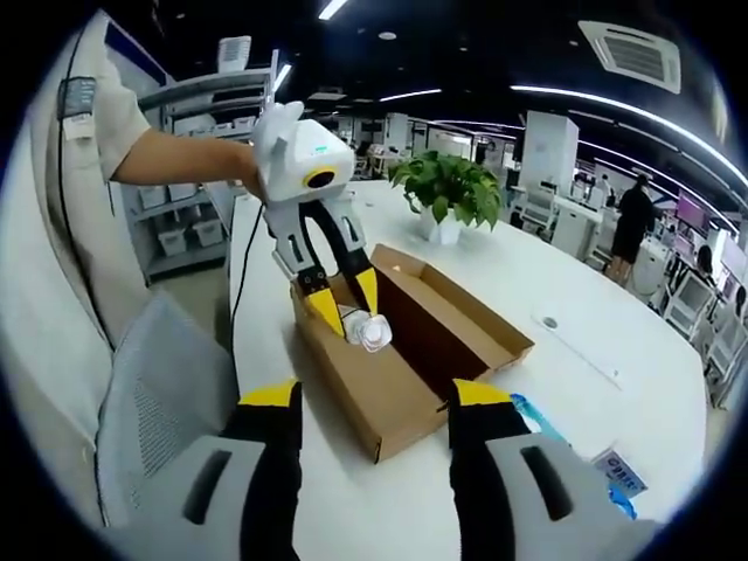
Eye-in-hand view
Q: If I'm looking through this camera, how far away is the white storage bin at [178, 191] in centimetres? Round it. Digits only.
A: 162
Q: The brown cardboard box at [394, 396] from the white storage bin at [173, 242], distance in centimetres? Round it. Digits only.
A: 264
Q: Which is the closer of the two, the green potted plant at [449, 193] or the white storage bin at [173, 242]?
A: green potted plant
